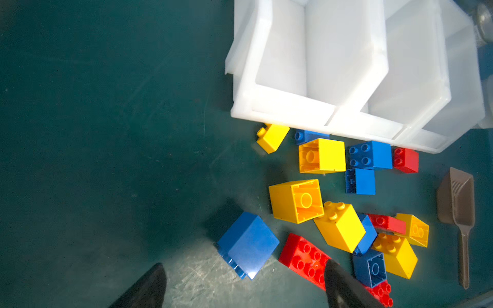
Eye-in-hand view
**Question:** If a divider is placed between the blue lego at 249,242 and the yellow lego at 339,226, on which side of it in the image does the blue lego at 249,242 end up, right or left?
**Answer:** left

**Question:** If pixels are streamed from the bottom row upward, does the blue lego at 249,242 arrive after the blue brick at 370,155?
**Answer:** no

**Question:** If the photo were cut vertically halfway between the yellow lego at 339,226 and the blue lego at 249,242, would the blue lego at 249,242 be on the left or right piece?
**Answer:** left

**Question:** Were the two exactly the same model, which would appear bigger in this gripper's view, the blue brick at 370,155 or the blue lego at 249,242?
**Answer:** the blue lego

